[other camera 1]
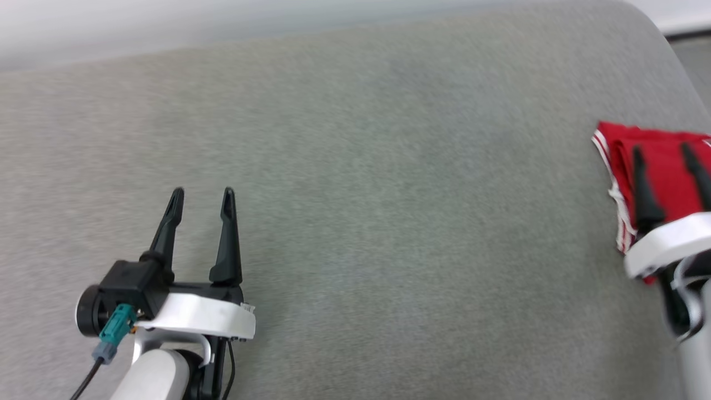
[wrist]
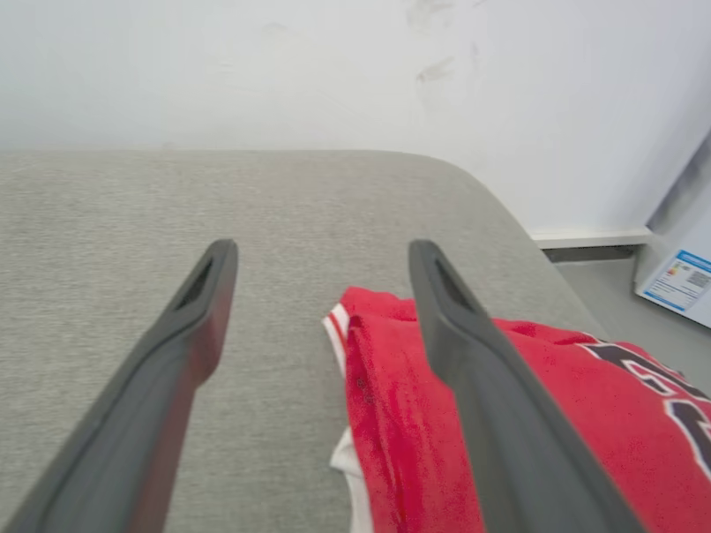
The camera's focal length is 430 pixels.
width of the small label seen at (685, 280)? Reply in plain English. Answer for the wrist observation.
The small label seen at (685, 280) has a width of 107 mm.
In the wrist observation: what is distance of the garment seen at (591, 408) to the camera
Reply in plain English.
The camera sees the garment seen at (591, 408) at a depth of 191 mm.
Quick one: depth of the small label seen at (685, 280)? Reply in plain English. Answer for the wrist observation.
As far as I can tell, the small label seen at (685, 280) is 725 mm from the camera.
